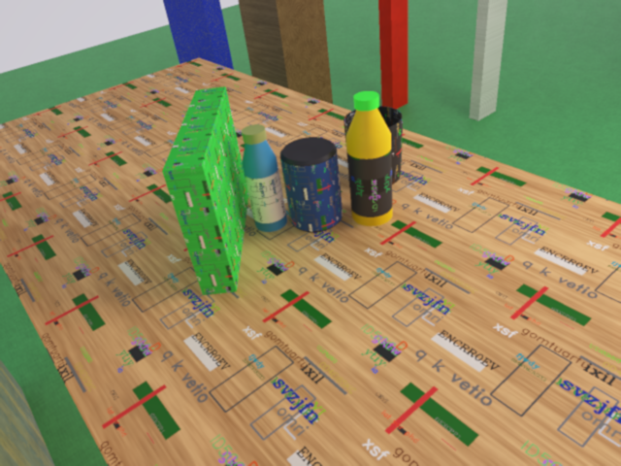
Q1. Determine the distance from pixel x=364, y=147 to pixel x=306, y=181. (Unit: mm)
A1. About 84 mm.

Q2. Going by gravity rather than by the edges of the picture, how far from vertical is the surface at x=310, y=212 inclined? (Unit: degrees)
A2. About 0°.

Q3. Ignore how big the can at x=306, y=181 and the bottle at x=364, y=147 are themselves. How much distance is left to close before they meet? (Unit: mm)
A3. About 12 mm.

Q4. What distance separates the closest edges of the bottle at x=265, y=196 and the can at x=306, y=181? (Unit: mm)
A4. About 5 mm.

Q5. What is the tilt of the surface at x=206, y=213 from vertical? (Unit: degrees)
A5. About 0°.

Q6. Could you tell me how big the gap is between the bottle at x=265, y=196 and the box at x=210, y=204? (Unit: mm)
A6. About 15 mm.

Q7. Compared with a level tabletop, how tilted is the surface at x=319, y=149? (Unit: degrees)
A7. About 0°.

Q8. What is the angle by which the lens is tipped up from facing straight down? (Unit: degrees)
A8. About 54°.

